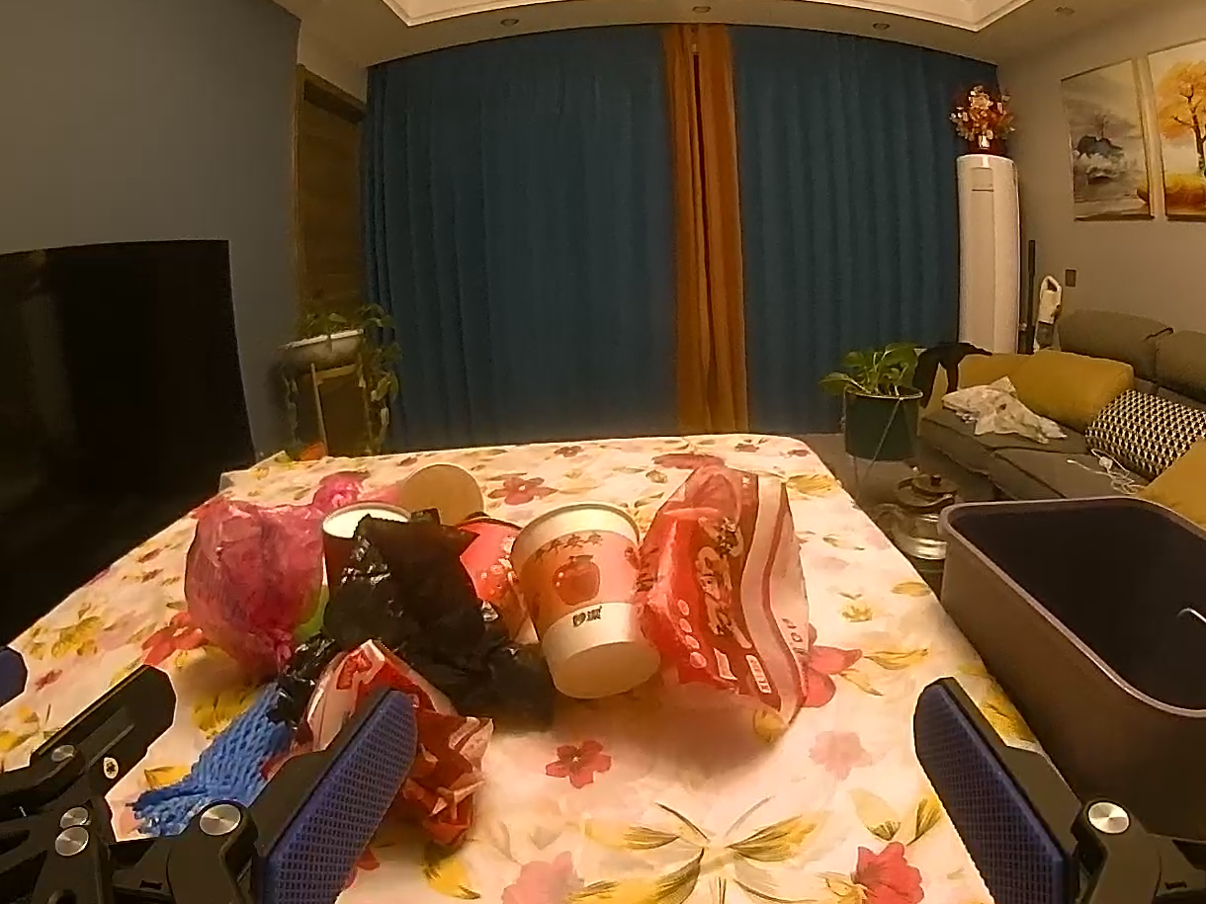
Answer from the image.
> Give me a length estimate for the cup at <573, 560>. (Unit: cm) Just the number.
9.7
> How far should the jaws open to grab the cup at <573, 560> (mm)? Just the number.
53
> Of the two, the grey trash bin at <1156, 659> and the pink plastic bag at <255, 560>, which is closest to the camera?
pink plastic bag
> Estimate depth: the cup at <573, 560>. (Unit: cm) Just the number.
29.1
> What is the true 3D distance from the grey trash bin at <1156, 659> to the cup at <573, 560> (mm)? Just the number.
438
